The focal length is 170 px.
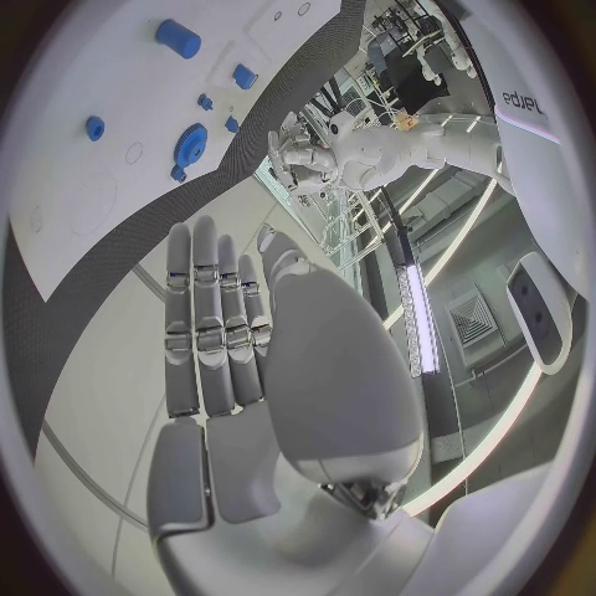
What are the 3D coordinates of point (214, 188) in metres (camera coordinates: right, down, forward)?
(-0.242, -0.273, 0.443)

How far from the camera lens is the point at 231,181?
549mm

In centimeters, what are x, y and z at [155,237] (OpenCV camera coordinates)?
(-31.1, -11.0, 29.6)

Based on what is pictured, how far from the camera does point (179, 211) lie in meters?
0.336

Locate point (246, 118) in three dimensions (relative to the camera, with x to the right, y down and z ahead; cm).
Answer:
(-10.2, -31.8, 28.1)

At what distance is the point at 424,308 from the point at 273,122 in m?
0.755

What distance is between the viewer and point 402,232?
66.5 centimetres

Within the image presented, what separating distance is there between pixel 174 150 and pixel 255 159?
49.5 centimetres

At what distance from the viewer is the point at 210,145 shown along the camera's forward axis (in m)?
0.249

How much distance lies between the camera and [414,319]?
560 millimetres

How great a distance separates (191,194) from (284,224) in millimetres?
1178

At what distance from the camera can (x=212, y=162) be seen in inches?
12.19

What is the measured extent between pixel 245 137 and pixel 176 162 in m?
0.247

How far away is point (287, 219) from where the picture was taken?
1.442m

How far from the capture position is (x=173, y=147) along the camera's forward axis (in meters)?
0.162

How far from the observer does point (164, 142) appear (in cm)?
14.1
